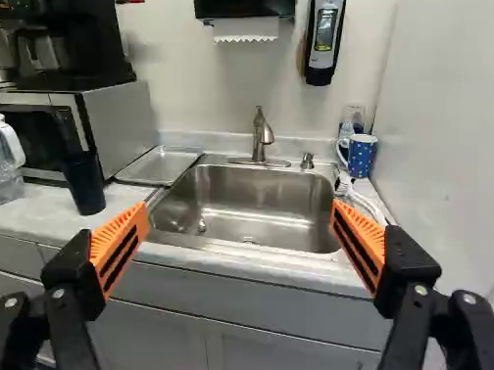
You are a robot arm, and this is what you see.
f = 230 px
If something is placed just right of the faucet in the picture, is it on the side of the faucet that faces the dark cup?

no

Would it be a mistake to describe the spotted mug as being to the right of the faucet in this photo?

no

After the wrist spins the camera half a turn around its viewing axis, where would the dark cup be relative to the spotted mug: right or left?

right

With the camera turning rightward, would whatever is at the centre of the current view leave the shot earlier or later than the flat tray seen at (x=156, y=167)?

later

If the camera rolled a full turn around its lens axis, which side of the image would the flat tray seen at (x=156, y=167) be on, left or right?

left

